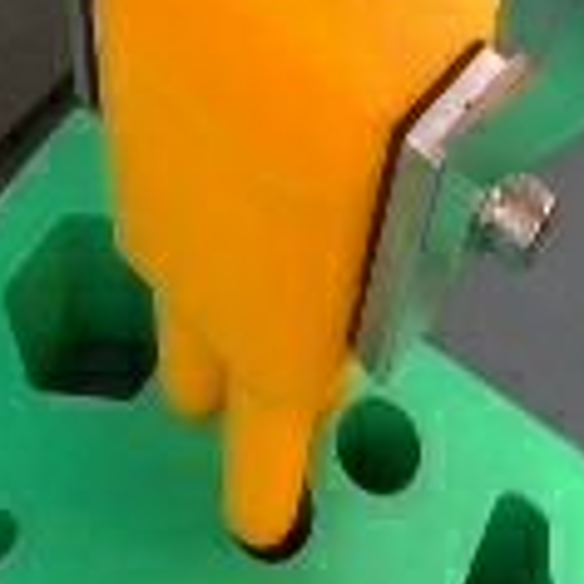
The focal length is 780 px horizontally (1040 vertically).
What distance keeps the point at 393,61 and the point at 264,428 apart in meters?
0.063

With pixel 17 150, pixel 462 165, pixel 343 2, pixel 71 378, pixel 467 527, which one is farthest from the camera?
pixel 17 150

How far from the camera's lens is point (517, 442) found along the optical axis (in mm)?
208

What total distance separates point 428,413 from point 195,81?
0.109m

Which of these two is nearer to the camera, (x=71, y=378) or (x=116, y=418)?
(x=116, y=418)

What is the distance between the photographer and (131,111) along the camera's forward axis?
0.141m

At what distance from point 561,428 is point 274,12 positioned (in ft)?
0.607

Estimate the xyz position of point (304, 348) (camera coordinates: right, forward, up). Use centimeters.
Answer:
(0.2, 14.0, -0.8)

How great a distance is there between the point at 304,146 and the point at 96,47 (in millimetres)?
55

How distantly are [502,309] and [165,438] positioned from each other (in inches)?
5.73

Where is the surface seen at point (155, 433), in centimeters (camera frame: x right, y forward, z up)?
(-3.5, 19.8, -2.8)

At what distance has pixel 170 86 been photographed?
12.9 cm

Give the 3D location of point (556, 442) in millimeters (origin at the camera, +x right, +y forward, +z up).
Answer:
(68, 210, -30)

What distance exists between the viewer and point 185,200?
0.141 metres

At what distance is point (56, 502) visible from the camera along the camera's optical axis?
7.31 inches

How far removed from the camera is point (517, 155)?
103 millimetres

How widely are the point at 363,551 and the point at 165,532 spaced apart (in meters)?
0.048

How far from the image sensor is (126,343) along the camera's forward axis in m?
0.264

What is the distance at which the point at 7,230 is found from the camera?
0.223 metres

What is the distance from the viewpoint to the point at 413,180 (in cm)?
11.6

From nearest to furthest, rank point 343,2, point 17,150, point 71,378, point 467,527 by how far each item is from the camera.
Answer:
1. point 343,2
2. point 467,527
3. point 71,378
4. point 17,150

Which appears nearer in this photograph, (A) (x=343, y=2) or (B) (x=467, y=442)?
(A) (x=343, y=2)

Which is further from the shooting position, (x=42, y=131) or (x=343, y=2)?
(x=42, y=131)
